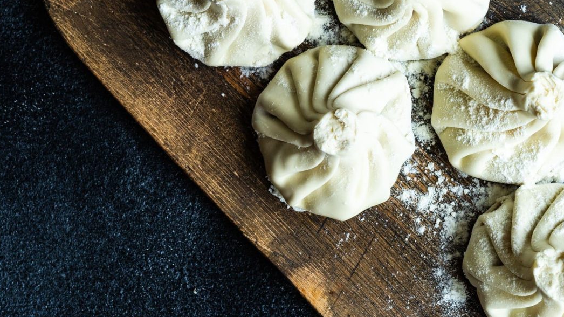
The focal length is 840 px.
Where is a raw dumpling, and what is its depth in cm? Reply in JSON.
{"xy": [335, 129], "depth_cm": 34.2}
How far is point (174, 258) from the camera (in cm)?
40.3
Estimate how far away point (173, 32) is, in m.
0.362
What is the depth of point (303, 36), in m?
0.371
